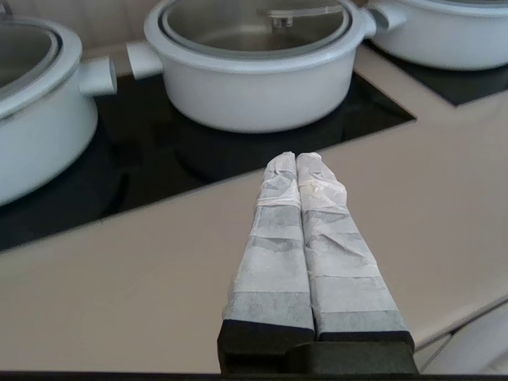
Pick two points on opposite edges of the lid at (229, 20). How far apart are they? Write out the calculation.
Actual size ≈ 28.2 cm
Edges: (160, 20), (350, 20)
Apparent size = 350 − 160 = 190 px
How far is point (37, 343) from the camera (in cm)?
32.3
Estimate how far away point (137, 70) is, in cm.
51.3
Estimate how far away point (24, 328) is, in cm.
33.2
